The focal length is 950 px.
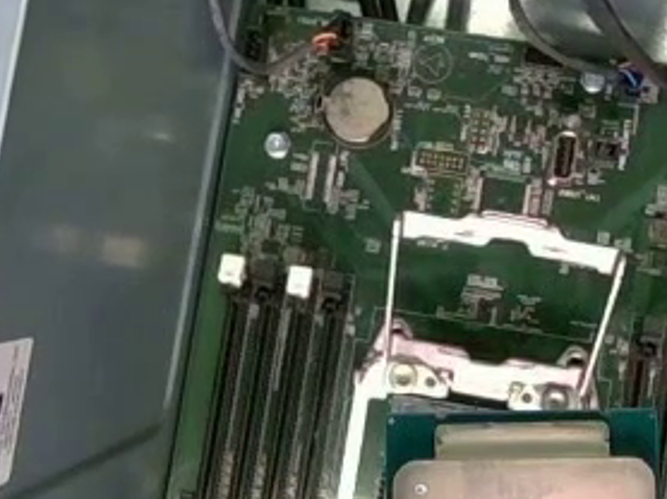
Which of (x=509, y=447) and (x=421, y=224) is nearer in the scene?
(x=509, y=447)

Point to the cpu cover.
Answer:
(512, 238)

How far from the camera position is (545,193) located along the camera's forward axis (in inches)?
11.38

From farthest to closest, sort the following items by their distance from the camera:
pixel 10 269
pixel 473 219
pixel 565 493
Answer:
pixel 473 219, pixel 10 269, pixel 565 493

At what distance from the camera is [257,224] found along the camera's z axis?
303mm

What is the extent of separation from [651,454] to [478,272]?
0.139m

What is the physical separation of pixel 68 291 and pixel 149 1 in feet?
0.233

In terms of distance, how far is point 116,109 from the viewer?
0.224 m

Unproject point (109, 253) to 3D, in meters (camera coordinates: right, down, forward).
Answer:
(-0.053, 0.001, 0.236)

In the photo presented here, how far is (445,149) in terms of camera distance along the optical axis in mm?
294

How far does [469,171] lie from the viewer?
0.961ft

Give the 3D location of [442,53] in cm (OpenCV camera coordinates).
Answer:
(3.4, -6.1, 29.4)

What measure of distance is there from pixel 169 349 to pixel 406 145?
9.5 cm

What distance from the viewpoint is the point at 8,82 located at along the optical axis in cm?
15.8

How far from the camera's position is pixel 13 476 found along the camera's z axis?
0.691 ft

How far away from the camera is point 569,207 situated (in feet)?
0.944

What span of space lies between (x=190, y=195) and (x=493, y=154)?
9.2cm
